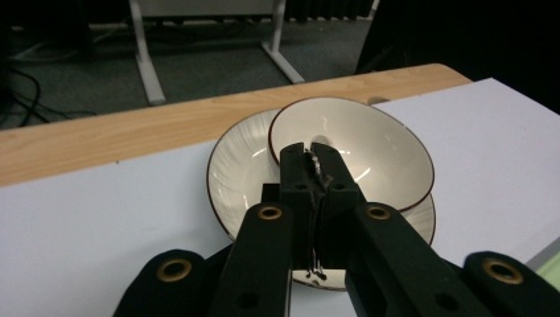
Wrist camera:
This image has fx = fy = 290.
1. Point to a shallow cream ceramic bowl, then give the depth in cm. It may not be in the frame, in which case answer "N/A".
(370, 149), 23.1 cm
2. How far would I have to move to get from the ribbed cream saucer at pixel (237, 173) to point (275, 73) in a straight line? It may not be in the frame, in which case answer "N/A".
147.9 cm
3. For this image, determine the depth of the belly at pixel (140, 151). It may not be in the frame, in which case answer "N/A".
N/A
4. quick q: point (531, 227) under 59 cm from the cam?
yes
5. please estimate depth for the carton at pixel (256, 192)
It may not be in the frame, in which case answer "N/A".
N/A
